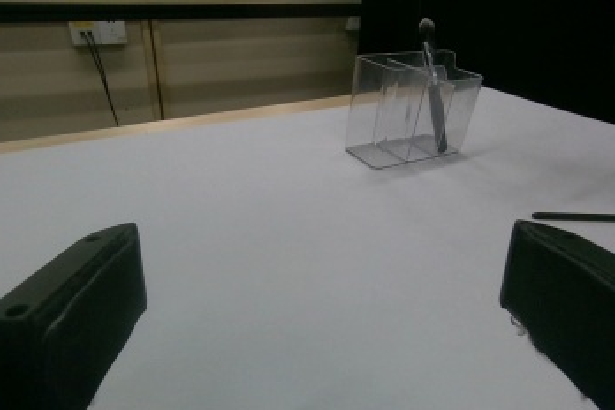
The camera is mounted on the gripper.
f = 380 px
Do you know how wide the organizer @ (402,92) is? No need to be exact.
13 cm
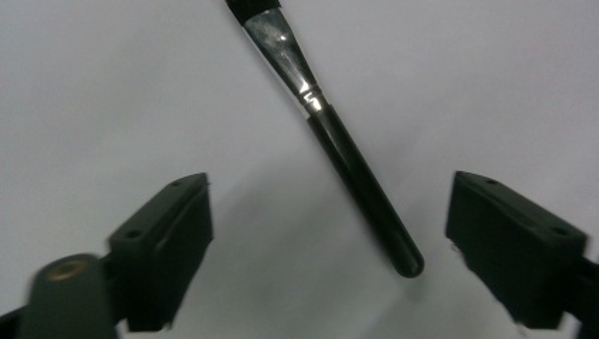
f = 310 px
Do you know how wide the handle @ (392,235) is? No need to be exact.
1 cm
